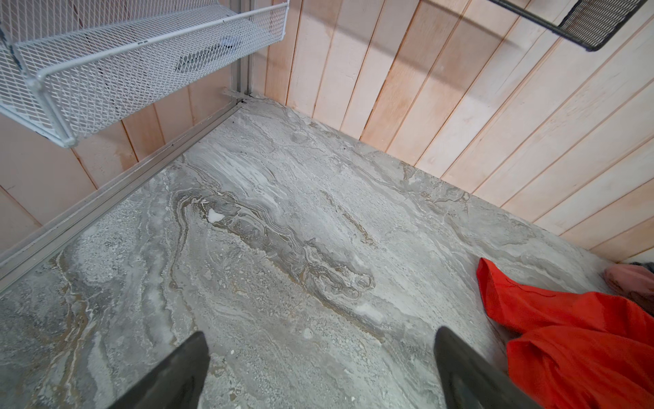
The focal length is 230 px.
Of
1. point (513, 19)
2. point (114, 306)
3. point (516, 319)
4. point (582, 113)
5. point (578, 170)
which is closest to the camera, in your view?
point (114, 306)

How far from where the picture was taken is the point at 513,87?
1.262 ft

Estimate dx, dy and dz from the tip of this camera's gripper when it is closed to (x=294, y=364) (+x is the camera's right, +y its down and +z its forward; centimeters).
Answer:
(-2.5, 9.3, 13.5)

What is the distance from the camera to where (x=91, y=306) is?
0.214 m

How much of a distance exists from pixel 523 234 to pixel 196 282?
57.5cm

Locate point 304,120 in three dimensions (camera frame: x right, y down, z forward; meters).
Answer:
(-0.034, -0.178, 0.486)

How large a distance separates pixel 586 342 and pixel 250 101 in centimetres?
61.5

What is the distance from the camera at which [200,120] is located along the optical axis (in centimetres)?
46.5

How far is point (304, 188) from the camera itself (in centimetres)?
37.1

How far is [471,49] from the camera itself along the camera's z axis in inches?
14.67

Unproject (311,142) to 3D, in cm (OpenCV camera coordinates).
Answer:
(-1.8, -12.3, 44.6)

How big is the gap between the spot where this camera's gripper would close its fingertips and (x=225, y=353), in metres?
0.173

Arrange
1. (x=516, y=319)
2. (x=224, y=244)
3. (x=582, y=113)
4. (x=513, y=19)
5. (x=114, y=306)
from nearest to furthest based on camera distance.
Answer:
(x=114, y=306)
(x=224, y=244)
(x=516, y=319)
(x=513, y=19)
(x=582, y=113)

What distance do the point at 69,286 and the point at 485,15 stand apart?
0.610 m

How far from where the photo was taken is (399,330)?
278mm

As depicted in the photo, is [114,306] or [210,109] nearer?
[114,306]

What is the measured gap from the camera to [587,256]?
0.470m

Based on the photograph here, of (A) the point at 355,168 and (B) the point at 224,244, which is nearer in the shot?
(B) the point at 224,244

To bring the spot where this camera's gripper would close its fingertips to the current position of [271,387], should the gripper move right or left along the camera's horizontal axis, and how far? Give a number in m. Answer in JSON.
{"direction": "left", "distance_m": 0.045}

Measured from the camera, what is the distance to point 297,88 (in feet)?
1.642

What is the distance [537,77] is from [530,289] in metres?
0.314

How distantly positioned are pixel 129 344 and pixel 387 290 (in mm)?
278

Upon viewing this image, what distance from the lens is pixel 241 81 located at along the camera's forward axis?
50.3cm

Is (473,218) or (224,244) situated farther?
(473,218)

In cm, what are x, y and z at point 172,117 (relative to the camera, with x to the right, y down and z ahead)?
(-25.9, -15.1, 39.9)

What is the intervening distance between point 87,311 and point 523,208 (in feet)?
2.382

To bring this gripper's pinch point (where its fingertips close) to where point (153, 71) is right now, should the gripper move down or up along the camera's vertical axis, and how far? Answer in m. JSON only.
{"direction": "up", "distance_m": 0.166}
